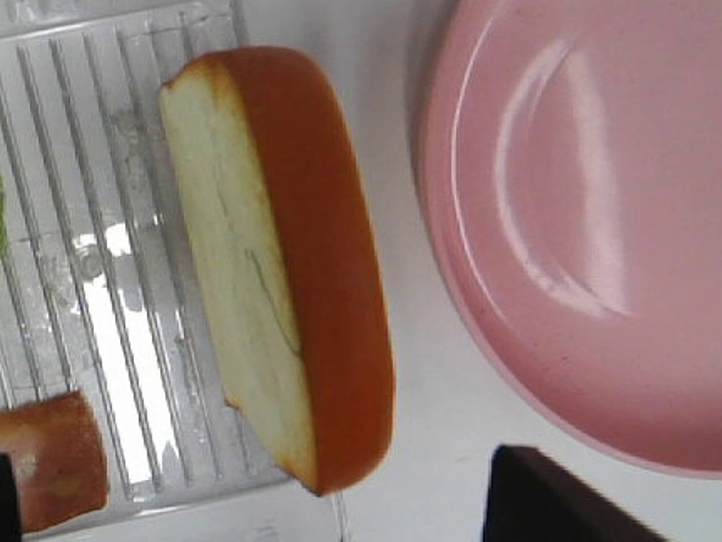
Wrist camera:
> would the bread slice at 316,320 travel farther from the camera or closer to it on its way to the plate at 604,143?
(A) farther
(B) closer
(A) farther
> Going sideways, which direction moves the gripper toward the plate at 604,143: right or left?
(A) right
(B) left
(A) right
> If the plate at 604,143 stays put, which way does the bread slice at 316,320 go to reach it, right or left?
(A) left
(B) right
(B) right
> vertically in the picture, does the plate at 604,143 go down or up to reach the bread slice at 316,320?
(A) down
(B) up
(A) down
